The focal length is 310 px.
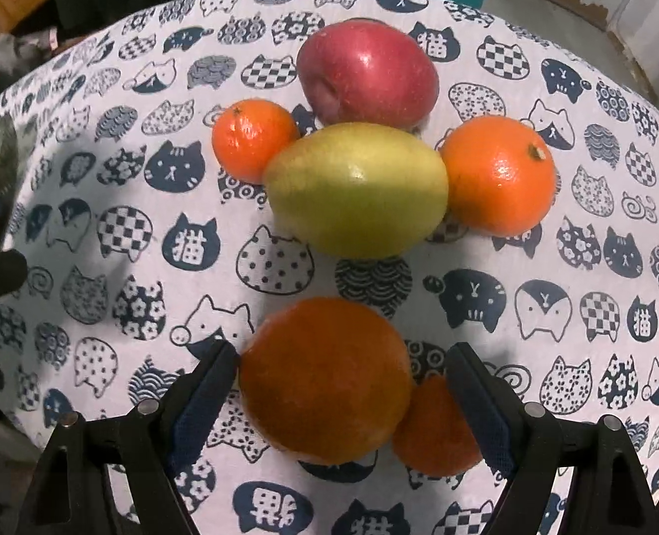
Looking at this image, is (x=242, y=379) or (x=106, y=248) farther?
(x=106, y=248)

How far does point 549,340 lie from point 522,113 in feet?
0.509

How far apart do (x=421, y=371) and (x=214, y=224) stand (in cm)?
13.9

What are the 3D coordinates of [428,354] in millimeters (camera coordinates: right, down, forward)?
(50, 44, 146)

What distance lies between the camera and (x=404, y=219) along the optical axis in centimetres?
11.5

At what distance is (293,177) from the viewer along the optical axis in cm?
11.7

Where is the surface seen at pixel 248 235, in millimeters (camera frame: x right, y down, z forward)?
(-45, -18, 165)

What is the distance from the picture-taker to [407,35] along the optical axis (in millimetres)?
119

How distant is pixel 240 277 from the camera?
160 millimetres

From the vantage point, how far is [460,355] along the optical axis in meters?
0.097

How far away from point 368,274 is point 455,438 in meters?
0.091

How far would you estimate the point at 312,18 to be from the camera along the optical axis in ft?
0.587

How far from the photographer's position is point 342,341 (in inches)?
4.13

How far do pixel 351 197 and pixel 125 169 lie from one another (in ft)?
0.524

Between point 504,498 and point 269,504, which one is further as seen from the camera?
point 269,504

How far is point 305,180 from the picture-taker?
114 mm

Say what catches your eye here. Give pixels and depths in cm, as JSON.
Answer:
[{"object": "green-yellow pear-shaped fruit", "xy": [358, 188], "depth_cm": 10.9}, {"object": "red apple", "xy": [367, 74], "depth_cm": 11.8}, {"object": "smaller orange", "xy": [437, 426], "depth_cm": 10.2}]

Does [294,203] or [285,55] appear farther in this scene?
[285,55]
